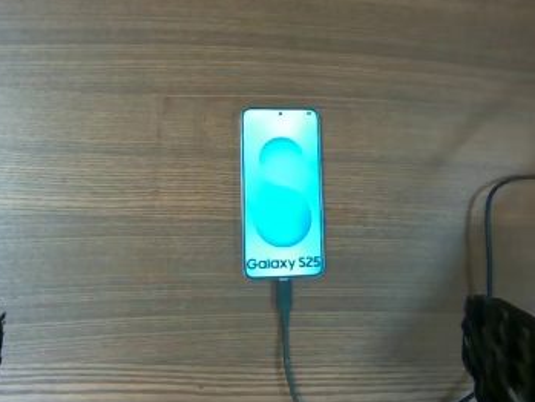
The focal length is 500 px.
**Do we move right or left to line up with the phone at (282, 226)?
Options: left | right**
right

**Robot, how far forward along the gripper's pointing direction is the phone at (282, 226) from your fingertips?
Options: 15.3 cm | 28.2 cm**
28.2 cm

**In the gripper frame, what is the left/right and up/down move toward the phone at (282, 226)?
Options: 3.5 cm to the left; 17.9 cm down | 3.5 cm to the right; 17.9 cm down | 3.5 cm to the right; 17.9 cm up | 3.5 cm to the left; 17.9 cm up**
3.5 cm to the right; 17.9 cm down

